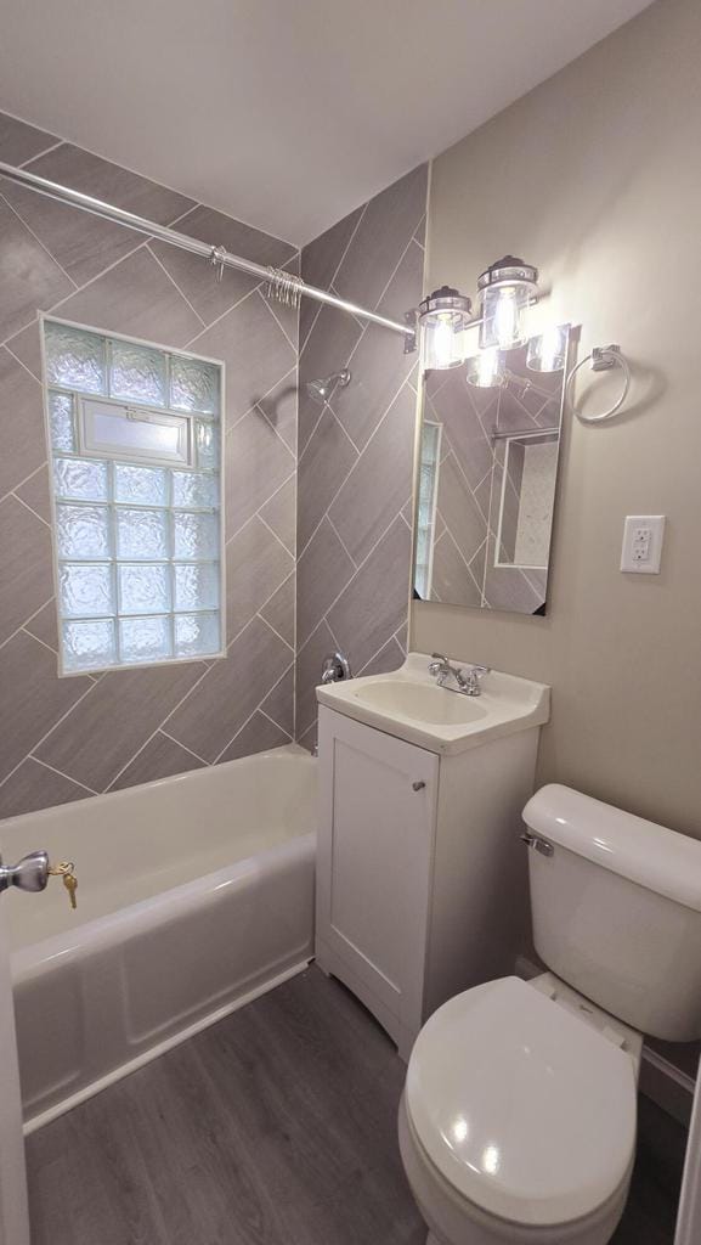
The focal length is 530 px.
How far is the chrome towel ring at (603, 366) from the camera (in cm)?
126.0
